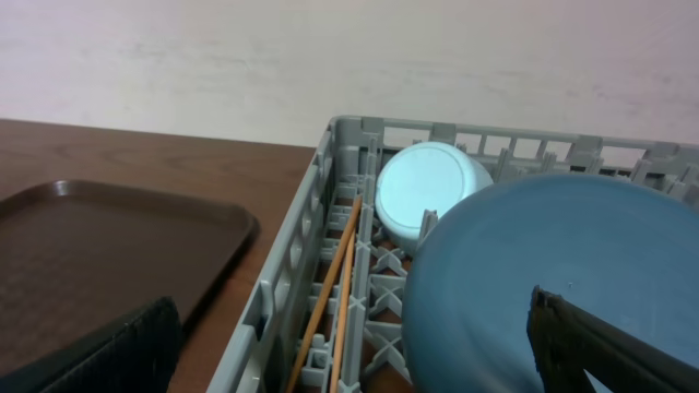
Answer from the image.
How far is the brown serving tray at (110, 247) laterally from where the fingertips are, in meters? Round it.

Close to 0.25 m to the left.

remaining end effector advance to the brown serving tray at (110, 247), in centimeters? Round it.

Looks like 24 cm.

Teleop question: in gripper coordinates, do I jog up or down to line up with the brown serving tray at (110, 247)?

It's down in the gripper's frame.

